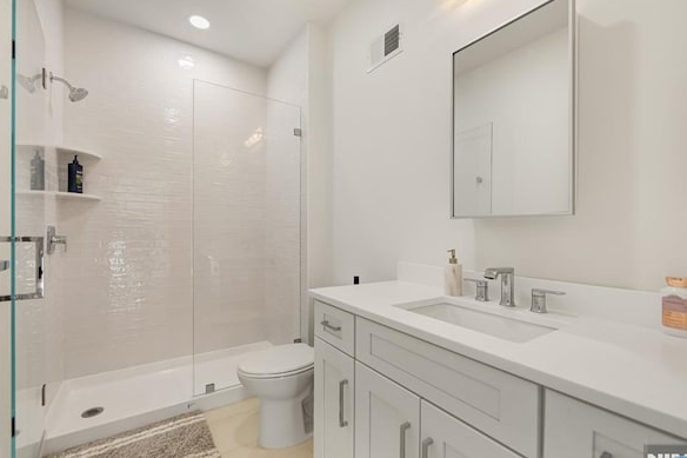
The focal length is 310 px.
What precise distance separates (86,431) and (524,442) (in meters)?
2.19

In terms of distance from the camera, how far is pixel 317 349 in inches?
56.8

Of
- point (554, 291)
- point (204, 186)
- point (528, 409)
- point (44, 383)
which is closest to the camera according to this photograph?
point (528, 409)

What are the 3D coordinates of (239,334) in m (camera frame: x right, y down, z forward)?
(-0.92, 0.93, 2.71)

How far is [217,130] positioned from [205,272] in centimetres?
123

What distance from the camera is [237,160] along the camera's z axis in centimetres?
276

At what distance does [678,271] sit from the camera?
0.85 metres

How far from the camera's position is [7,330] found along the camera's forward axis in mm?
1136

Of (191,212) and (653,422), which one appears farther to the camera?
(191,212)

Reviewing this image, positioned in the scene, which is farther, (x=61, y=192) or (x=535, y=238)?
(x=61, y=192)

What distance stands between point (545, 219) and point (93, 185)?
2.87 metres

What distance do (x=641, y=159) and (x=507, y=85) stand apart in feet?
1.80

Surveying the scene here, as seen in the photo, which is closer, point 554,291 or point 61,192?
point 554,291

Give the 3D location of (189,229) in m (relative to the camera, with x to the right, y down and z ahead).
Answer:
(-1.35, 0.00, 2.69)

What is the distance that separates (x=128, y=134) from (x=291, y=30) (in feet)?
5.00

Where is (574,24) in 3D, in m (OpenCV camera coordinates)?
(0.77, -0.68, 1.02)

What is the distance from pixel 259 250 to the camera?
2801 millimetres

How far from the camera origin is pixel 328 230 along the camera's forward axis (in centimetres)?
238

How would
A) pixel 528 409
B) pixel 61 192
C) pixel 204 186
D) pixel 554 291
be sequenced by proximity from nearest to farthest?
1. pixel 528 409
2. pixel 554 291
3. pixel 61 192
4. pixel 204 186

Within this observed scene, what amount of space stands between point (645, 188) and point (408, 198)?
934 millimetres

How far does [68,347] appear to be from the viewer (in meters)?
2.22

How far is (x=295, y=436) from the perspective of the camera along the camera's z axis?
5.66ft

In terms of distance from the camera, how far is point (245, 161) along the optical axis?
2.78m
